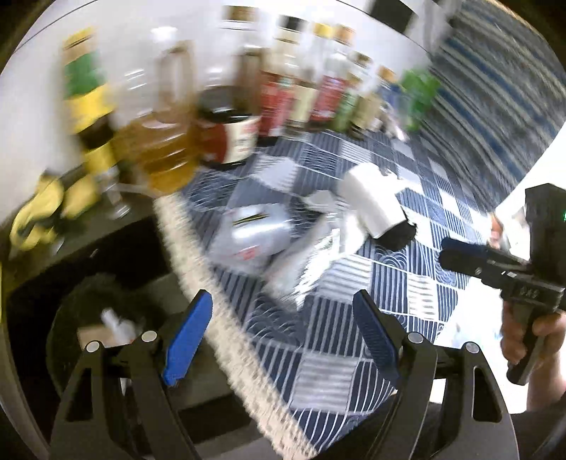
Tell me whether the spot at pixel (287, 280) is closer to the camera than the spot at pixel (381, 179). (Y/N)
=> Y
Find the depth of the spot at pixel (460, 182). No need to be exact.
=> 22 in
What distance is the spot at pixel (339, 358) from the camera at? No need to be exact.
=> 9 in
